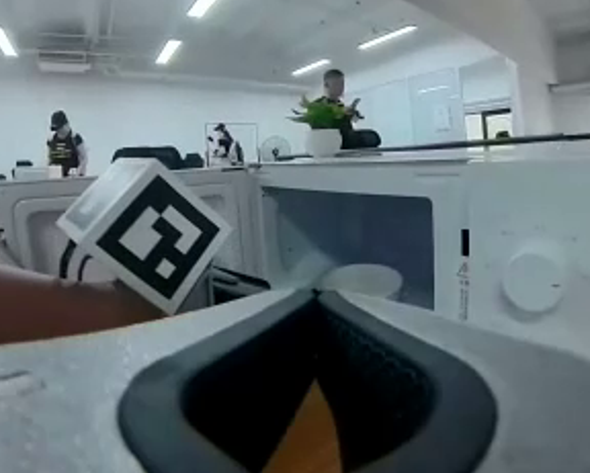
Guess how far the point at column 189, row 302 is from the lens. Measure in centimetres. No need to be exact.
It's 20 cm away.
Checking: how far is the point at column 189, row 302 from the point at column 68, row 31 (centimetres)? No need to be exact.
I'd say 603 cm.
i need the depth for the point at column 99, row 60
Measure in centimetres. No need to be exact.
About 443 cm from the camera.
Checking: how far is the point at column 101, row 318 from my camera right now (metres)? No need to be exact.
Depth: 0.18 m.
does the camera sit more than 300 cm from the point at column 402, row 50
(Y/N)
Y
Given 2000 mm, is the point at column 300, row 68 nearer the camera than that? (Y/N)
N
